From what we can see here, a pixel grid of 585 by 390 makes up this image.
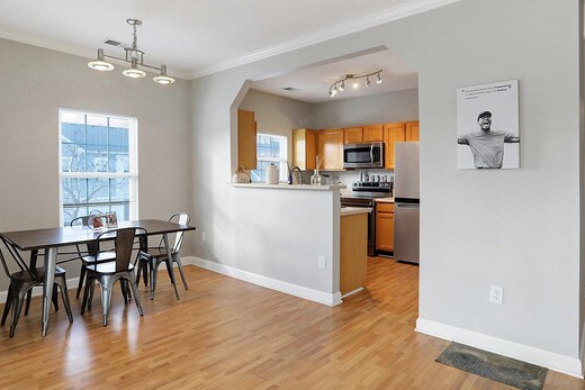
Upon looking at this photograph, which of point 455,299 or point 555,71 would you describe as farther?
point 455,299

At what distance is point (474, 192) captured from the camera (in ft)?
9.10

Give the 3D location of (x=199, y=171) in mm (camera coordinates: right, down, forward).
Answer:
(-1316, -341, 5288)

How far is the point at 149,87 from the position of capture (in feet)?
16.2

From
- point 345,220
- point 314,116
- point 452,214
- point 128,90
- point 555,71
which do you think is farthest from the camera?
point 314,116

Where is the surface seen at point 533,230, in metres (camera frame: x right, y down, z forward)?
(1.65, 0.24, 2.53)

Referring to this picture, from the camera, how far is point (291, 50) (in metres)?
3.99

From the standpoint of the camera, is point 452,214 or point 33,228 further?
point 33,228

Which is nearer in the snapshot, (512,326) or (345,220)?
(512,326)

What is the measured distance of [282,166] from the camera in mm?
7162

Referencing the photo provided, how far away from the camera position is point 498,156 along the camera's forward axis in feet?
8.58

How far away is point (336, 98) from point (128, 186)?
4047 millimetres

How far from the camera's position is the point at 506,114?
2562mm

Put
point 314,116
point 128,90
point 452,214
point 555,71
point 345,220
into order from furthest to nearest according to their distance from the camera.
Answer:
point 314,116 → point 128,90 → point 345,220 → point 452,214 → point 555,71

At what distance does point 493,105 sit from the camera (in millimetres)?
2621

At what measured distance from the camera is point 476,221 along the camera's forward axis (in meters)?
2.78

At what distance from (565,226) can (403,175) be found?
317cm

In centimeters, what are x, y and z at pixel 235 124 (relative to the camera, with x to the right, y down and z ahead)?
(-74, -93, 483)

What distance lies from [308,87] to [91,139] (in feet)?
10.8

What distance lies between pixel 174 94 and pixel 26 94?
69.5 inches

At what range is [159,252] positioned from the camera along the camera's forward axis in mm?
4128

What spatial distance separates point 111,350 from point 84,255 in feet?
4.62

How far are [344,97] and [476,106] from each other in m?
4.36
